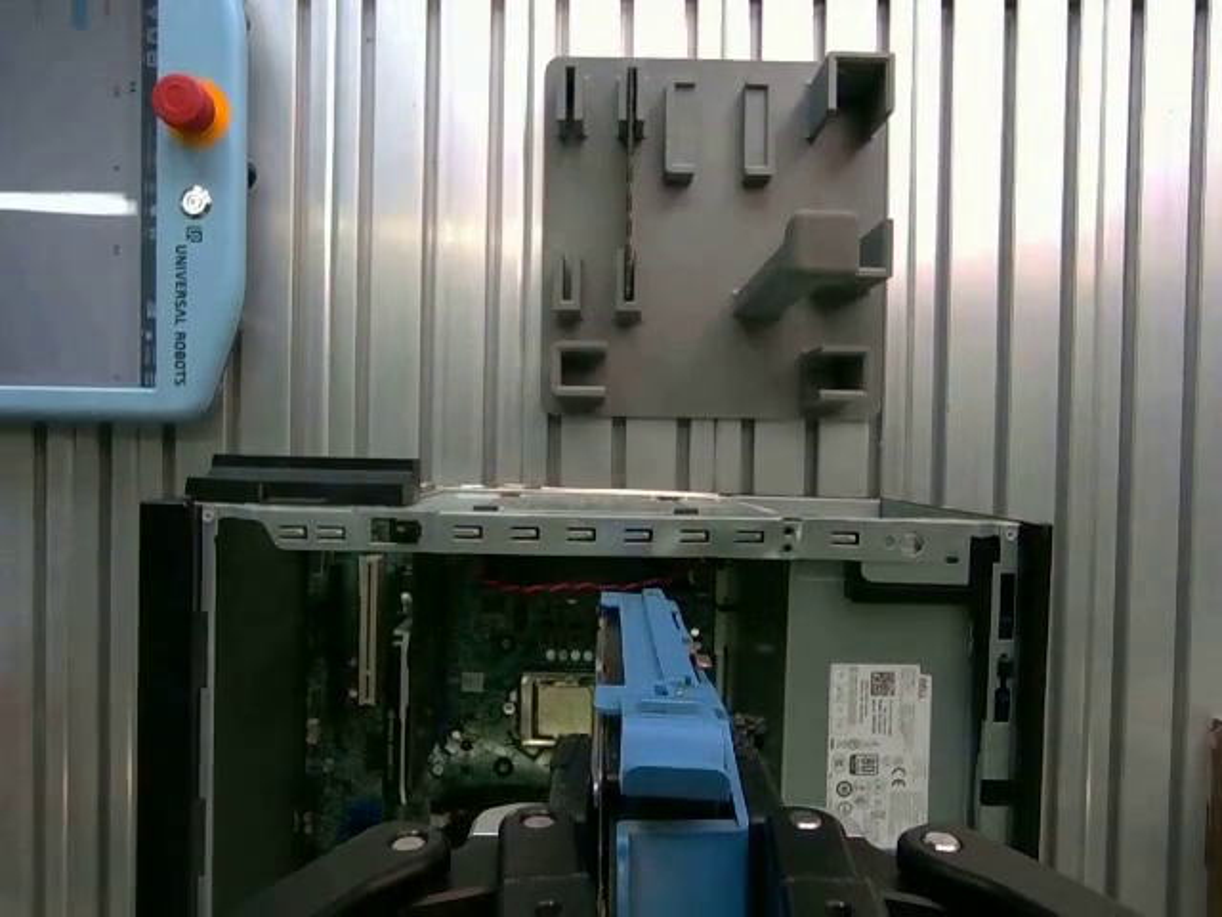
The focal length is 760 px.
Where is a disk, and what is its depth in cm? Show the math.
Pixel: (663, 717)
Edges: (592, 752), (736, 752)
Size in pixels = 736 - 592 = 144 px
Physical size ≈ 2.7 cm
Distance = focal length · physical size / size in pixels = 760 · 2.7 / 144 = 14.2 cm
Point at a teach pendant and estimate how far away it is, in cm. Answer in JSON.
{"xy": [115, 213], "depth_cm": 42.6}
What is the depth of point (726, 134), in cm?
45.2
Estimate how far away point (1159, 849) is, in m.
0.472
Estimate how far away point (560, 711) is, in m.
0.448
